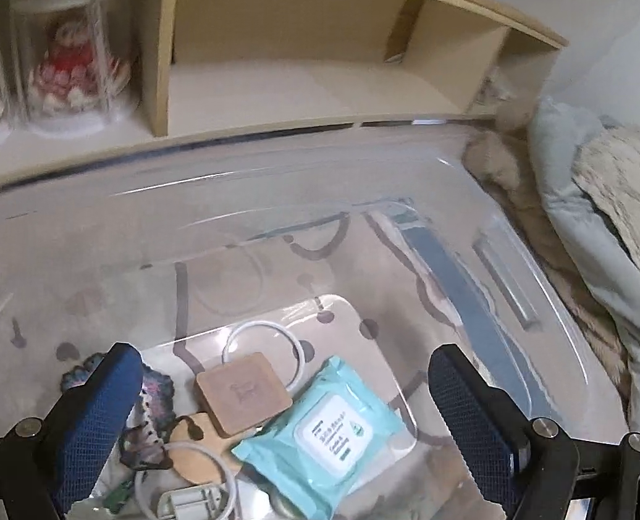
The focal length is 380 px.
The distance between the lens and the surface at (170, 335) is 34.0 centimetres.
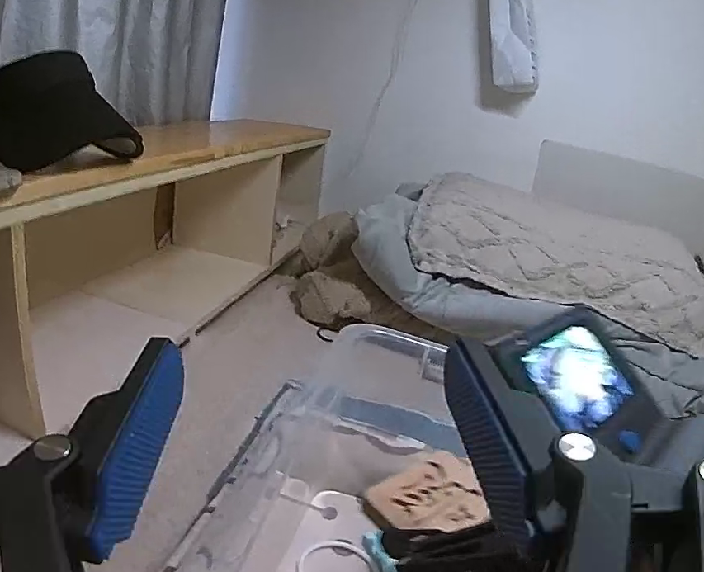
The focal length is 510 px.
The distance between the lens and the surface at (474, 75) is 117.8 centimetres.
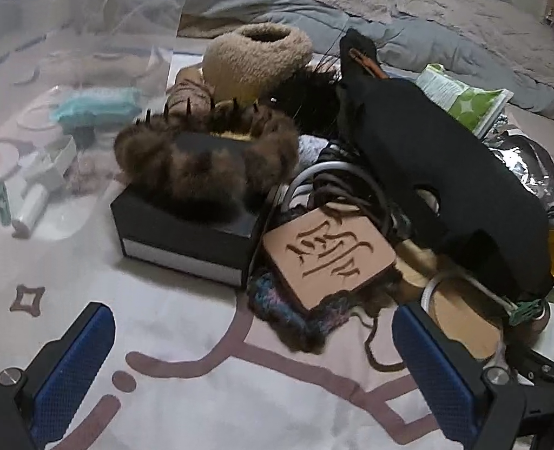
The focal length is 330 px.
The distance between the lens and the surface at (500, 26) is 74.8 centimetres.
